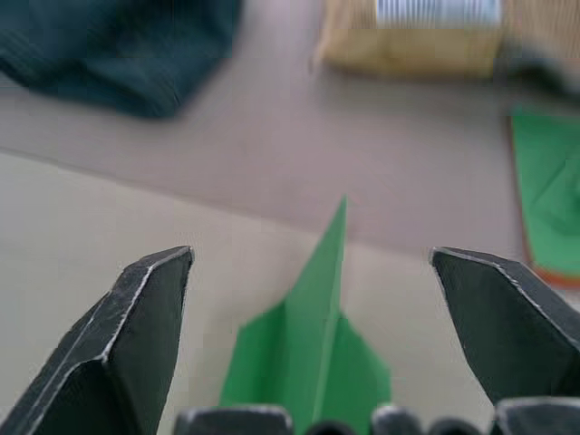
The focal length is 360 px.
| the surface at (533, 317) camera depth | 6.3 cm. |
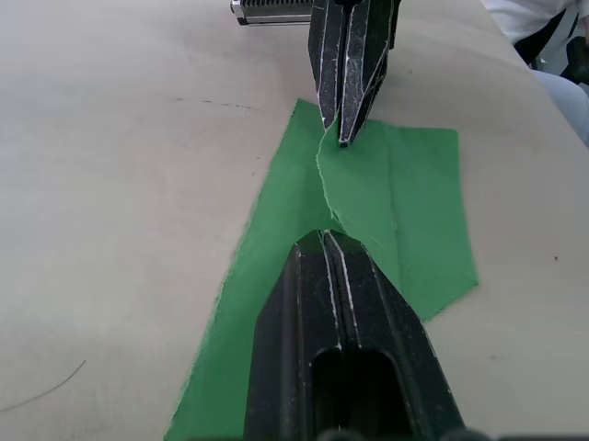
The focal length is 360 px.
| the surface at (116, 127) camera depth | 13.8 cm. |
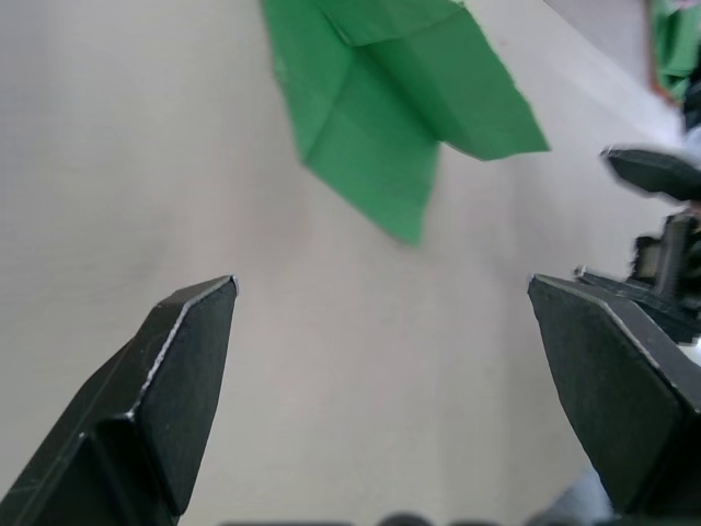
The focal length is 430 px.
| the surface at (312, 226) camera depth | 18.7 cm. |
